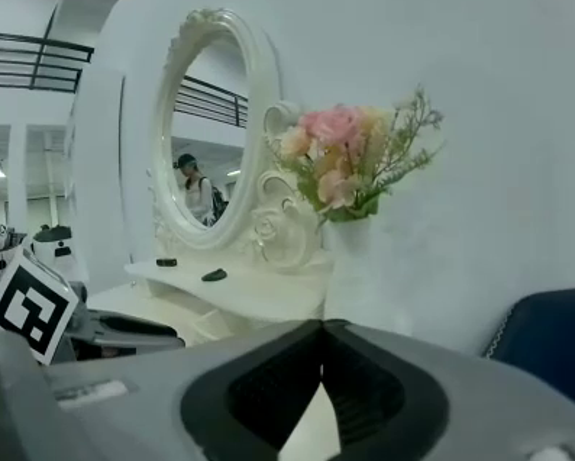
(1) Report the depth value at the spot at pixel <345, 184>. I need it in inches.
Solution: 8.0
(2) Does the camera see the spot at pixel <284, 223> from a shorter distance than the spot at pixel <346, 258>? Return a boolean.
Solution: false
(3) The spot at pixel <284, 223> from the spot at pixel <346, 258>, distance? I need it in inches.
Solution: 6.6
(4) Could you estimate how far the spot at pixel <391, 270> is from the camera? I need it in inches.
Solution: 13.4
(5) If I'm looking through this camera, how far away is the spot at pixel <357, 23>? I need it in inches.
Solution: 11.3
